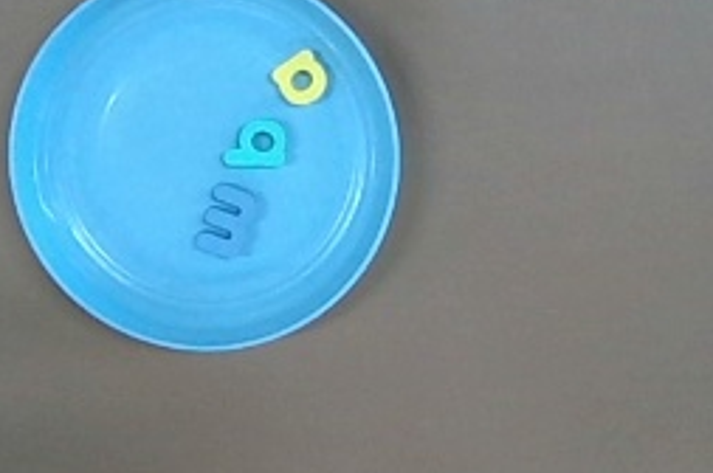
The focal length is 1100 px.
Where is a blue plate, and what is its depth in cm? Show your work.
Location: (207, 201)
Endpoints: (9, 157), (398, 157)
Size in the image = 398 - 9 = 389 px
Physical size ≈ 19.7 cm
Depth = focal length · physical size / size in the image = 1100 · 19.7 / 389 = 55.7 cm
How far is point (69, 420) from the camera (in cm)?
59.0
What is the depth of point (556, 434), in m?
0.592
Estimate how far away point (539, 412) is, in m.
0.591
